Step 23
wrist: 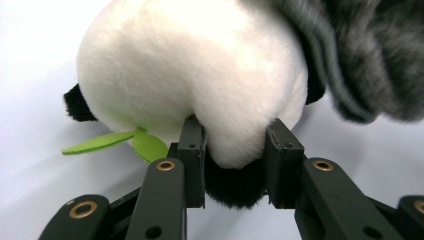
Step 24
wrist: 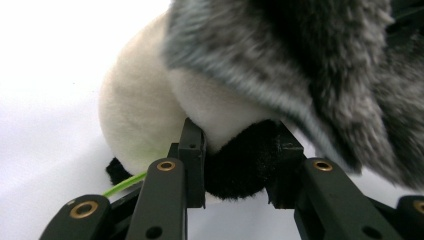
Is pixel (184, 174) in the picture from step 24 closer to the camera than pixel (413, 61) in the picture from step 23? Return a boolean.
True
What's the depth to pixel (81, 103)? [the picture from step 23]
Approximately 147 mm
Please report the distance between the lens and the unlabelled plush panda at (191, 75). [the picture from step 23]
Approximately 85 mm
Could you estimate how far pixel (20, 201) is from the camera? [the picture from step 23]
Approximately 124 mm
